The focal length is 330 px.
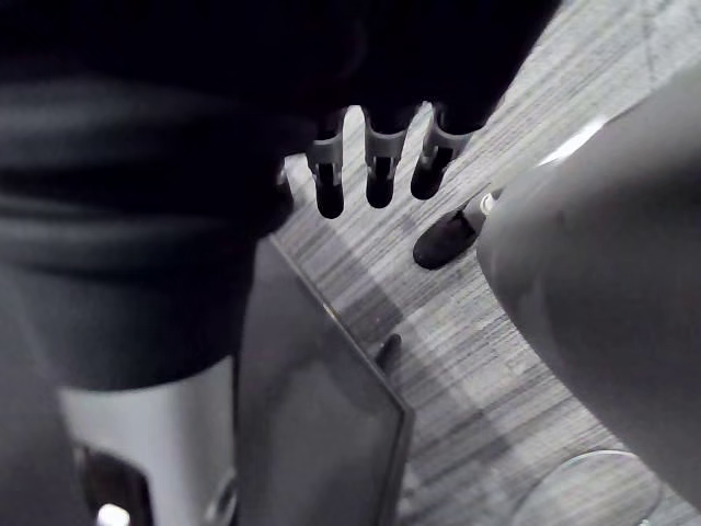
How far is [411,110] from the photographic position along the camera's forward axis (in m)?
0.12

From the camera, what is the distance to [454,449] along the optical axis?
1.959ft

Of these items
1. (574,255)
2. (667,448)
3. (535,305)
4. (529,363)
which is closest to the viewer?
(667,448)

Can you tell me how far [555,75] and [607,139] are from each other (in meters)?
0.56

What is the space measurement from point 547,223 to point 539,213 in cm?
1.1

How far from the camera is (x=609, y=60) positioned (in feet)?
1.63

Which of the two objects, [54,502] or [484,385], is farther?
[484,385]

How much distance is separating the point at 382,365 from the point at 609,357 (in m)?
0.56

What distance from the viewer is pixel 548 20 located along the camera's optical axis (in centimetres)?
6.5

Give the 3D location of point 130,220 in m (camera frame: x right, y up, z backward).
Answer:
(-0.029, 0.007, -0.045)

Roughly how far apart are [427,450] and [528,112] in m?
0.61

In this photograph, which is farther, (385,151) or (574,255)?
(385,151)

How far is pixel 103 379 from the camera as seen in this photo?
5.2 centimetres

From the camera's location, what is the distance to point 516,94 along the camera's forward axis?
0.54 metres

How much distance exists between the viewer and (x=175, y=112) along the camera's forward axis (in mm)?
41

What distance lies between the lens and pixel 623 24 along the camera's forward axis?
48.7 cm

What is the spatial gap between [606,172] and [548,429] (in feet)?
1.96

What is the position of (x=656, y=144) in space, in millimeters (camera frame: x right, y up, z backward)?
(78, 32, -80)

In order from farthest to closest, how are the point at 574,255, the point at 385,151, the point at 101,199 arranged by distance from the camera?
the point at 385,151 > the point at 574,255 > the point at 101,199

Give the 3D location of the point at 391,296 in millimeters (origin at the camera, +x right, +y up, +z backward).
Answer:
(95, -39, -620)

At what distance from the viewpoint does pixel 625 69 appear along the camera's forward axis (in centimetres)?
48.9

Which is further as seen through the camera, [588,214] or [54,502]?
[54,502]
